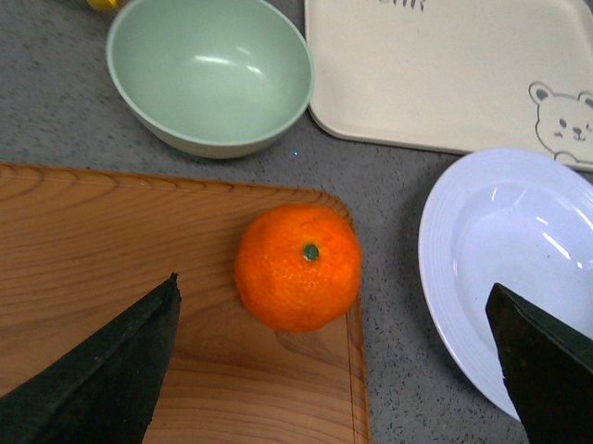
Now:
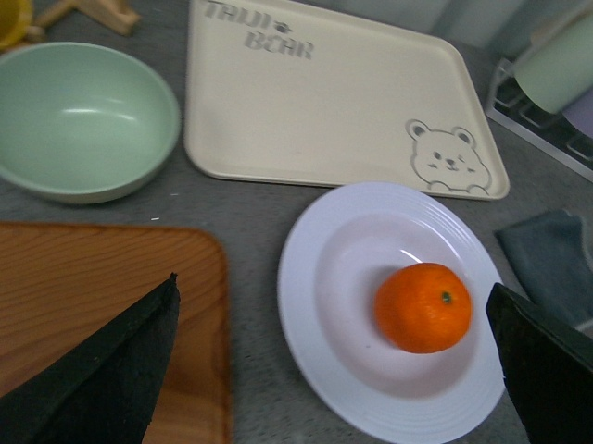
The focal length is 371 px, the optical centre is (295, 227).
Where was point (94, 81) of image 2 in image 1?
[217, 28]
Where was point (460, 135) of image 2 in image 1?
[586, 101]
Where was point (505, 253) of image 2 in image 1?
out of view
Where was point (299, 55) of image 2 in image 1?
[413, 6]
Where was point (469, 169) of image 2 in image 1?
out of view
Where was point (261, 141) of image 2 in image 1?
[380, 100]
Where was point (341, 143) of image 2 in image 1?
[461, 106]
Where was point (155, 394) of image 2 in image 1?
on the gripper
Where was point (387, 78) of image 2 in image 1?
[506, 34]
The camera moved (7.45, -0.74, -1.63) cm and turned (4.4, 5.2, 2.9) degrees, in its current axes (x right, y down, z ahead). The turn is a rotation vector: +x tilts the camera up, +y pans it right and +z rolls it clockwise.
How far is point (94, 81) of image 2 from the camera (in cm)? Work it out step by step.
Same point in image 1: (217, 28)
Lens distortion: small
Without the rotation = (217, 28) rotated by (-4.4, -5.2, -2.9) degrees = (175, 64)
Disparity in x = 175 − 94 = 81 px
Pixels from centre = 175 − 295 = -120 px
Depth = (focal length × move right − pixels from centre × move ahead) / disparity = (371 × 7.45 − (-120) × (-1.63)) / 81 = (2763.95 − 195.6) / 81 = 2568.35 / 81 = 31.7 cm
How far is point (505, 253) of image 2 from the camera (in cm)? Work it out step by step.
Same point in image 1: out of view, so can't triangulate
Estimated depth ≈ 40.9 cm
